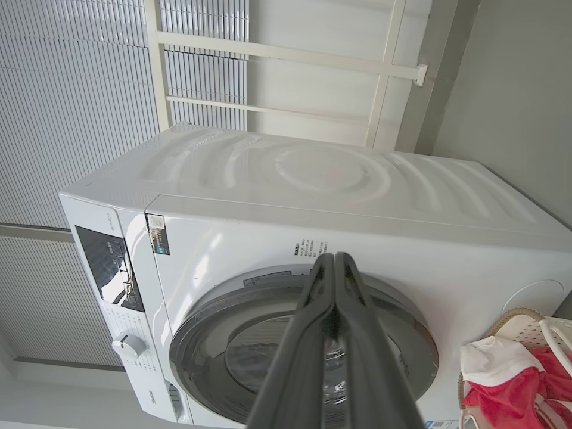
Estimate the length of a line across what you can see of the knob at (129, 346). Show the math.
Actual size ≈ 5.6 cm
Edges: (118, 335), (138, 355)
Apparent size = √((138 - 118)² + (355 - 335)²) = 28 px
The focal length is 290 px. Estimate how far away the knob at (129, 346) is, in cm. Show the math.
Distance from the camera = focal length · actual size / apparent size = 290 · 5.6 / 28 = 58.0 cm
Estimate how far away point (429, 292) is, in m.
0.49
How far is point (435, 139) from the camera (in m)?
1.14
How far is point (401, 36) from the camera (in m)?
1.19
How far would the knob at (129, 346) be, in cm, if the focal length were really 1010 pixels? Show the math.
Distance from the camera = focal length · actual size / apparent size = 1010 · 5.6 / 28 = 202.0 cm
